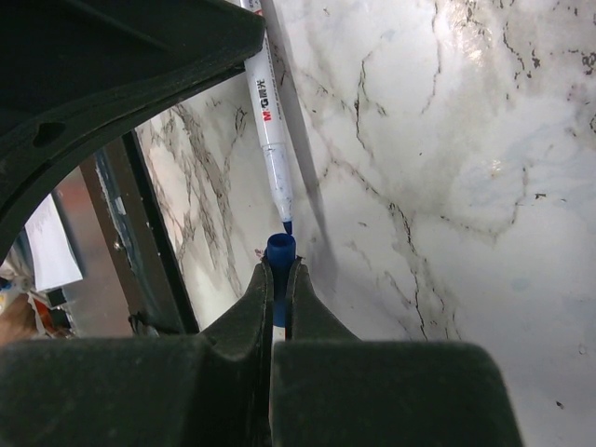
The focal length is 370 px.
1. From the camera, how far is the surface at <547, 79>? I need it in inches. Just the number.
3.4
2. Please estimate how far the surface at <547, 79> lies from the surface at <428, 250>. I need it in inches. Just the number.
2.3
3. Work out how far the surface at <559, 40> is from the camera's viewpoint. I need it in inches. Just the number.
3.3
